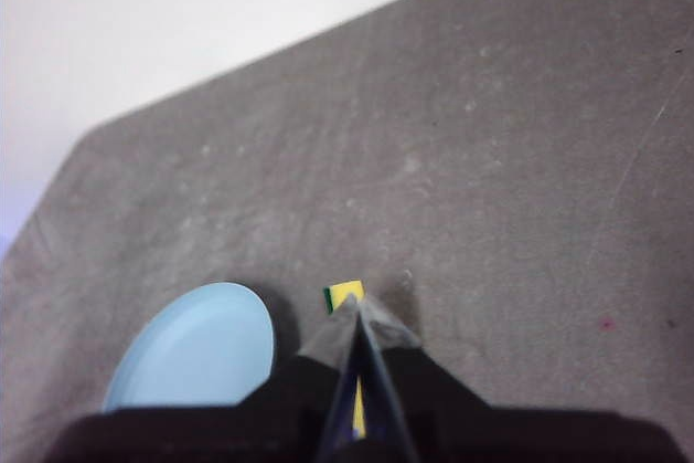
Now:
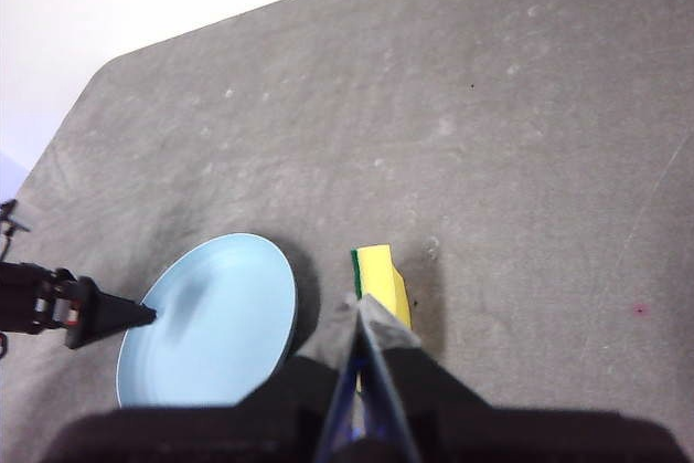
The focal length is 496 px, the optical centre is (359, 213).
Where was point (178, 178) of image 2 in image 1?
[158, 235]
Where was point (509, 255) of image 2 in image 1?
[478, 281]
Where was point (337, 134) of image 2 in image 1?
[310, 179]
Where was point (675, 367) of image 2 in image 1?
[646, 377]
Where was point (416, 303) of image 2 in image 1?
hidden
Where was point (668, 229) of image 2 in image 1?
[625, 242]
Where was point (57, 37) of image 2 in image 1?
[39, 109]
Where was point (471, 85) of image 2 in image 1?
[433, 124]
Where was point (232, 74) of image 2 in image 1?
[208, 132]
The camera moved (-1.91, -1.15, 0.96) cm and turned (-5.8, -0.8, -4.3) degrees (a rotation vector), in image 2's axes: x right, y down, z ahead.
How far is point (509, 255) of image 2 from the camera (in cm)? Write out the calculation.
Same point in image 1: (478, 281)
Lens distortion: small
With the camera's turn undone = (478, 281) rotated by (5.8, 0.8, 4.3) degrees = (481, 239)
Shift in x = 481 - 509 = -28 px
Pixels from centre = 481 - 359 = 122 px
Depth = (focal length * move right - pixels from centre * move ahead) / shift = (496 * (-1.91) - 122 * 0.96) / (-28) = (-947.36 - 117.12) / (-28) = -1064.48 / (-28) = 38.0 cm
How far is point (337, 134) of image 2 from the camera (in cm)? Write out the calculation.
Same point in image 1: (310, 179)
Lens distortion: small
With the camera's turn undone = (310, 179) rotated by (5.8, 0.8, 4.3) degrees = (321, 125)
Shift in x = 321 - 337 = -16 px
Pixels from centre = 321 - 359 = -38 px
Depth = (focal length * move right - pixels from centre * move ahead) / shift = (496 * (-1.91) - (-38) * 0.96) / (-16) = (-947.36 - (-36.48)) / (-16) = -910.88 / (-16) = 56.9 cm
